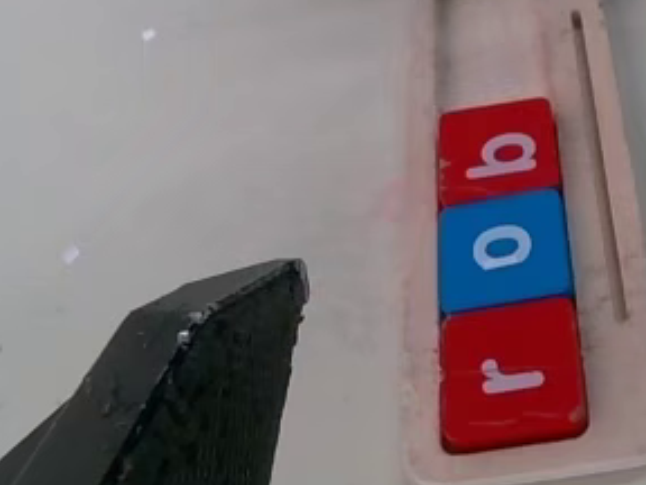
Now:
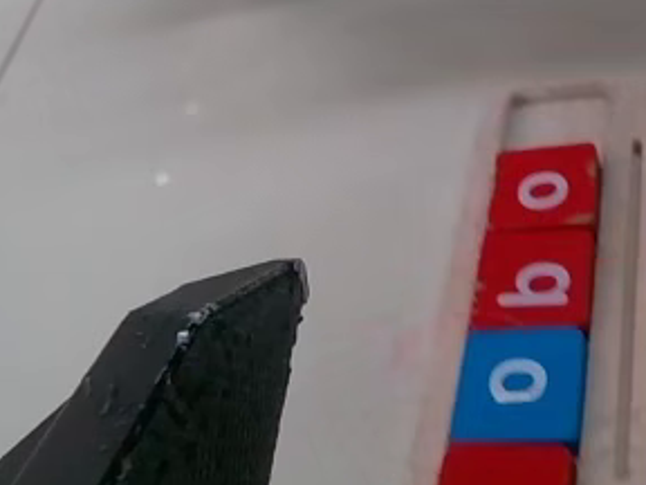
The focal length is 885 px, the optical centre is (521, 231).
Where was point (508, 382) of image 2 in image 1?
[492, 249]
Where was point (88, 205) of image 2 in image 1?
[73, 68]
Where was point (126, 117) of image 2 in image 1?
out of view
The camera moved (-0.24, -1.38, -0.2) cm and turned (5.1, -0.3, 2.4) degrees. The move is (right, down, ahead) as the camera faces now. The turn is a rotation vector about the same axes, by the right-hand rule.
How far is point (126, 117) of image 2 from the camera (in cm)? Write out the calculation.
Match in image 1: out of view, so can't triangulate
Estimated depth ≈ 33.1 cm
